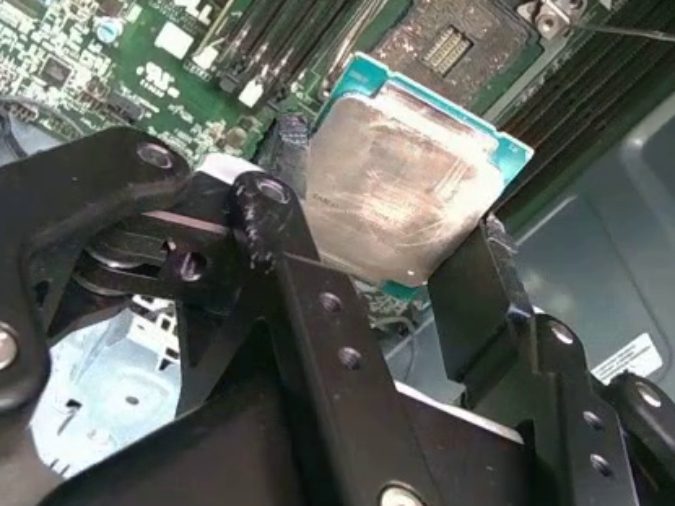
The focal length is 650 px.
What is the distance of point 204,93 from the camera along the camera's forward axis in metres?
0.288

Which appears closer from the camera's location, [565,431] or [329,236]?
[565,431]

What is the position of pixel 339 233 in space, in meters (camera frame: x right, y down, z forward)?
(0.000, -0.005, 0.149)

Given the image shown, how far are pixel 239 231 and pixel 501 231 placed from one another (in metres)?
0.070

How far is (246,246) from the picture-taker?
101mm

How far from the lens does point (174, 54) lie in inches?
10.92

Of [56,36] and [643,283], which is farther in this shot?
[56,36]

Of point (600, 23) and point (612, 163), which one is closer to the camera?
point (600, 23)

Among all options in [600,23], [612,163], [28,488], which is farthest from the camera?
[612,163]

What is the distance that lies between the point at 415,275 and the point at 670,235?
0.458 feet

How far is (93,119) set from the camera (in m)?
0.298

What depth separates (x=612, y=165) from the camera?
291 millimetres

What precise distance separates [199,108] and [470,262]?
0.619ft

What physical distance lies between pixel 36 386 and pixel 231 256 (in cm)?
5.0

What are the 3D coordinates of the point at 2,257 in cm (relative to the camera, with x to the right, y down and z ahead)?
(-3.7, 0.1, 7.1)

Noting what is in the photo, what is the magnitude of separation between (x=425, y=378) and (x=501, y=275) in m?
0.206

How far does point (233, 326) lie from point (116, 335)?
0.191 meters

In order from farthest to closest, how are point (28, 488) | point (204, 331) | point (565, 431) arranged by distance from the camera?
1. point (204, 331)
2. point (565, 431)
3. point (28, 488)

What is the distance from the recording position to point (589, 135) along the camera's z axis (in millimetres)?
292

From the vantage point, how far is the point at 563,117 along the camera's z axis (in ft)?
0.940

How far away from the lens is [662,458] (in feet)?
0.332

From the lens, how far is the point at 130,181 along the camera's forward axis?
0.095 meters

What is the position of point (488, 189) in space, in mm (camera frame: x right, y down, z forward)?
(33, -14, 140)
